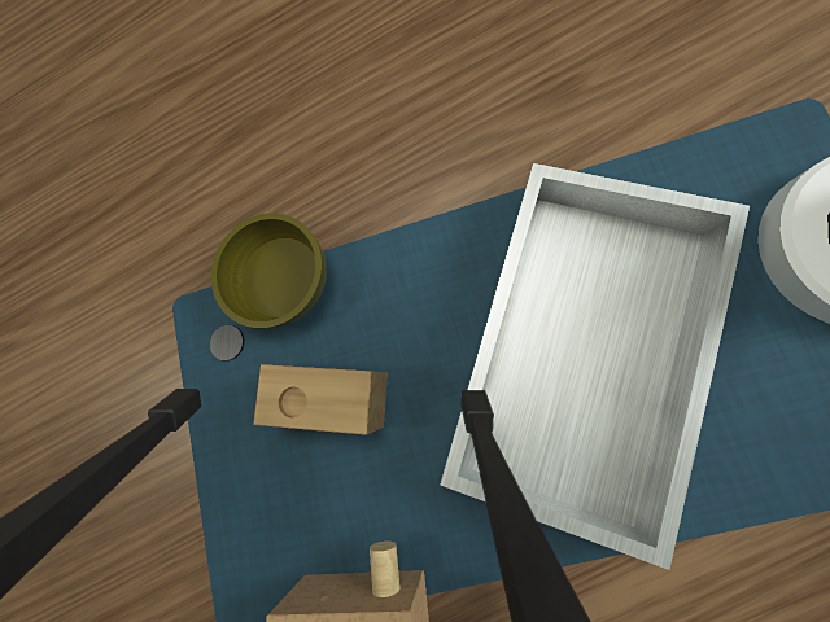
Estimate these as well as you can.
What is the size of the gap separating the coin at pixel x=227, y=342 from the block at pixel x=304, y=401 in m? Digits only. 0.04
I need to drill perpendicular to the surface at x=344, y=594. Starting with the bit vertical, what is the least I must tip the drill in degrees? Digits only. 90
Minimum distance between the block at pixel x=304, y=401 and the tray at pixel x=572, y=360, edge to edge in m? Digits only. 0.04
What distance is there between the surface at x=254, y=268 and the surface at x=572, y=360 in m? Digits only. 0.20
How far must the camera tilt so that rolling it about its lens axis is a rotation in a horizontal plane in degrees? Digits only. 13
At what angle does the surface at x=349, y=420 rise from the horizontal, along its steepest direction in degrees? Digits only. 0
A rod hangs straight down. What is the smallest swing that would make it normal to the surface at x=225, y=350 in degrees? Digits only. 0
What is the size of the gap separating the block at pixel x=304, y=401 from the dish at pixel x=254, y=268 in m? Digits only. 0.02
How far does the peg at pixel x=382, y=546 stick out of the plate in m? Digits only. 0.02
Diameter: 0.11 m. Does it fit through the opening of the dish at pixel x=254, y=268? no
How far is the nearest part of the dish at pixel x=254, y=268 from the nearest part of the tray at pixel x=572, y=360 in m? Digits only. 0.10
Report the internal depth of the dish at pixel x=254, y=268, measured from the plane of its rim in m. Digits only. 0.02
